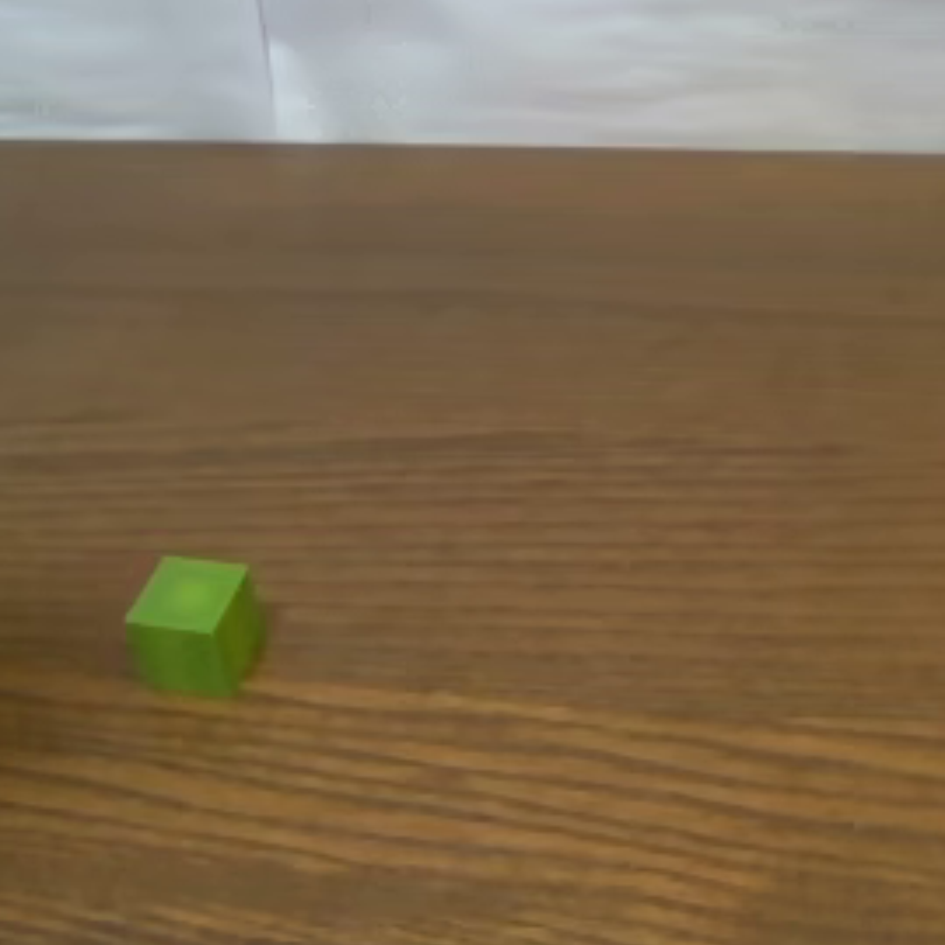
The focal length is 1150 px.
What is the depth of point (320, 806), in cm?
28.8
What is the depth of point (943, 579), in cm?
35.0
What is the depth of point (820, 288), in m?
0.50
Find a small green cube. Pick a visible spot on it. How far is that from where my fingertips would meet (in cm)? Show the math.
Where the fingertips would meet: at (517, 739), depth: about 9.9 cm
Small green cube: at (194, 617), depth: about 31.5 cm
Forward = object depth - fingertip depth = 31.5 - 9.9 = 21.6 cm
Right of the fingertips: about -8.8 cm
Down from the fingertips: about 3.3 cm
Straight-line distance = sqrt(forward^2 + right^2 + down^2) = sqrt(21.6^2 + (-8.8)^2 + 3.3^2) = 23.6 cm
